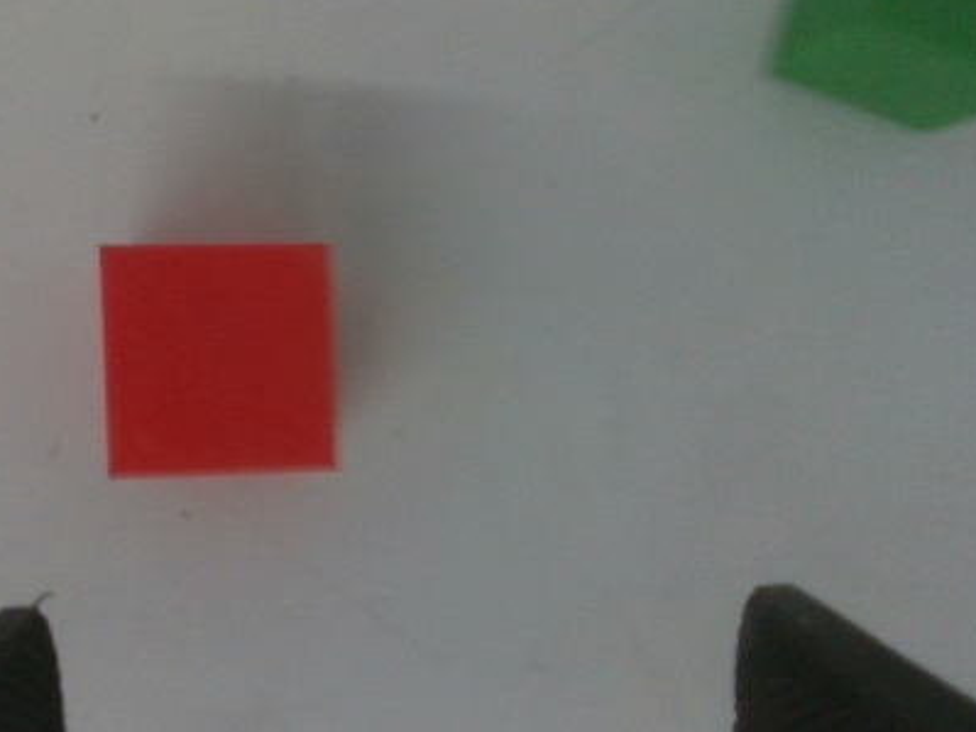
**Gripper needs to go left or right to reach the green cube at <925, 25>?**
right

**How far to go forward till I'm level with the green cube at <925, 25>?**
0.174 metres

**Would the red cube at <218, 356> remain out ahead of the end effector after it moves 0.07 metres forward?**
yes

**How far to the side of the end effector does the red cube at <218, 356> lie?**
0.035 metres to the left

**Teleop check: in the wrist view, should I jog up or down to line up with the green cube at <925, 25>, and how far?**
0.055 metres up

